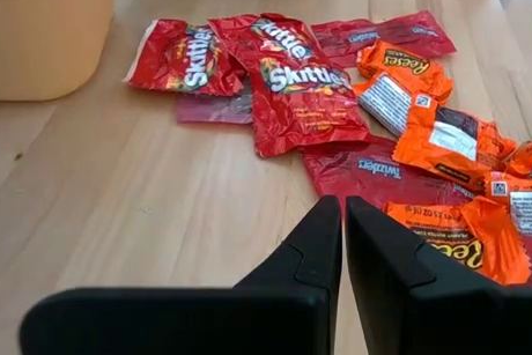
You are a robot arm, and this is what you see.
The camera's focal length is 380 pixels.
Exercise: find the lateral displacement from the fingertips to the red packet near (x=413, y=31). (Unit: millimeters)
right 77 millimeters

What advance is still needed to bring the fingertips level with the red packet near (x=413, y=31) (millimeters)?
237 millimeters

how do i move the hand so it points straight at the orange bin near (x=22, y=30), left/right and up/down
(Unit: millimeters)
left 142 millimeters, up 49 millimeters

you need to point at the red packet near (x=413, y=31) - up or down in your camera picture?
up

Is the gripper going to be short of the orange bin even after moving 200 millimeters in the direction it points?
no

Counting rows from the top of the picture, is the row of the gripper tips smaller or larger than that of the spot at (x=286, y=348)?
smaller

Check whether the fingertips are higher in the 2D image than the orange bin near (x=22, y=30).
no

